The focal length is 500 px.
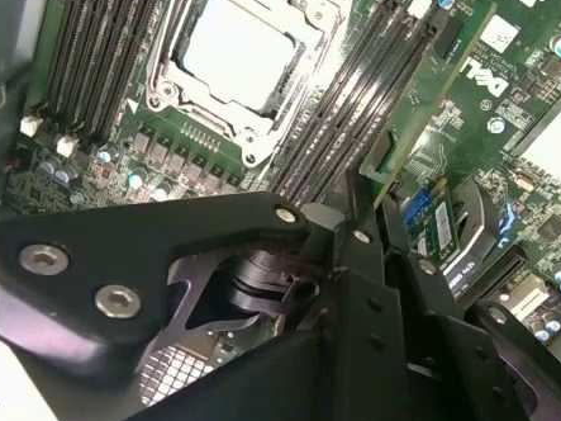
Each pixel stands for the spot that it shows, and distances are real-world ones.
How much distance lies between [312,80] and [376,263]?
0.141m

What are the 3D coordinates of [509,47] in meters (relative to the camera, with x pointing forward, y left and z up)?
(0.215, -0.101, 0.072)

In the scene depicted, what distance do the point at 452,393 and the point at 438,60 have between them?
0.113m

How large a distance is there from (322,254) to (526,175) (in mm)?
165

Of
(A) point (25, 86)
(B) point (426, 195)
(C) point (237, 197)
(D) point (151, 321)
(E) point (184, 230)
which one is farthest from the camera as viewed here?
(A) point (25, 86)

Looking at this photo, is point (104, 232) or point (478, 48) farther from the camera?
point (478, 48)

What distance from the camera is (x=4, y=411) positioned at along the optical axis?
7.5 cm

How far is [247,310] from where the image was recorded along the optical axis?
0.108 meters

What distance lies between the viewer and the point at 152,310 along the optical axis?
7.4 cm

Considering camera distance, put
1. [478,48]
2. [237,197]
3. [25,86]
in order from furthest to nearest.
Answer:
1. [25,86]
2. [478,48]
3. [237,197]

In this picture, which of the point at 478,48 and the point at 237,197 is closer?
the point at 237,197

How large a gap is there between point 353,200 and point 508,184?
0.141m

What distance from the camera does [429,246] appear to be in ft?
0.705

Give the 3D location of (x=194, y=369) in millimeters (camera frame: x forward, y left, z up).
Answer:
(296, 50, -94)

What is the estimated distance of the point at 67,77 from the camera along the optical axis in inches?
10.55

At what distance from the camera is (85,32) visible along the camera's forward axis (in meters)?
0.251

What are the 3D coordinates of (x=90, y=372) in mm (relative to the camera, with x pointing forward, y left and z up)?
(69, 25, -22)

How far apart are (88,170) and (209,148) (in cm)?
7.6

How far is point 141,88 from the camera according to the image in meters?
0.263

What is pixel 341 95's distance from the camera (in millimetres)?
241

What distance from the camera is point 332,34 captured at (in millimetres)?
226

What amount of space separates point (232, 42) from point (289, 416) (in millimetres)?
196

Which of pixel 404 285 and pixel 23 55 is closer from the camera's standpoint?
pixel 404 285
